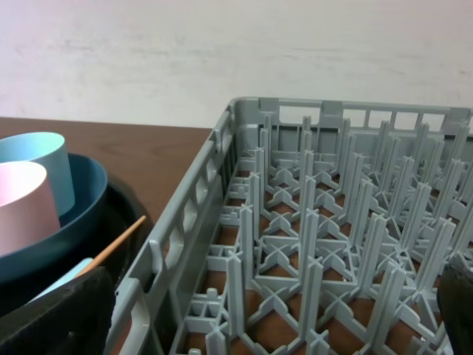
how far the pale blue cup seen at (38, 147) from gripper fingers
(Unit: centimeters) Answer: around 38.3 centimeters
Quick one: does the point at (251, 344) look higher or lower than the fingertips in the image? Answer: lower
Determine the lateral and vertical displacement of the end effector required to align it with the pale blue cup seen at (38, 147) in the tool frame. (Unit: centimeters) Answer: 27.1 centimeters left, 4.8 centimeters down
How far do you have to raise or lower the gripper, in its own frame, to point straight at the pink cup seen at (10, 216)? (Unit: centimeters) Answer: 6.4 centimeters down
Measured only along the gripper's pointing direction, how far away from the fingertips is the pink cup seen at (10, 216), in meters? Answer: around 0.145 meters
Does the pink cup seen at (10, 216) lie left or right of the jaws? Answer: left
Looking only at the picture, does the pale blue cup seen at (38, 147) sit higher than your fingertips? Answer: yes
